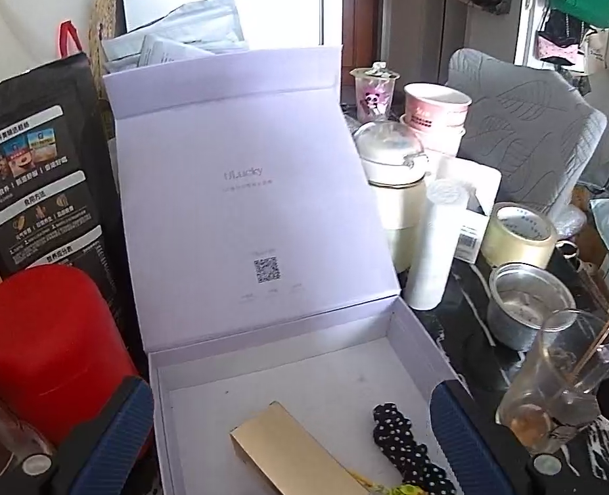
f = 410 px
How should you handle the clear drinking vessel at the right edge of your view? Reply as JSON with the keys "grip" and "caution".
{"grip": "gentle and upright", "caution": "it may be breakable and has things inside, so avoid squeezing or tipping it"}

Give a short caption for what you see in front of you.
Open lilac box on cluttered table

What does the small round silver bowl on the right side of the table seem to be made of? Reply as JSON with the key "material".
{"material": "metal"}

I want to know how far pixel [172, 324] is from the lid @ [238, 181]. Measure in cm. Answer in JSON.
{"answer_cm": 13.5}

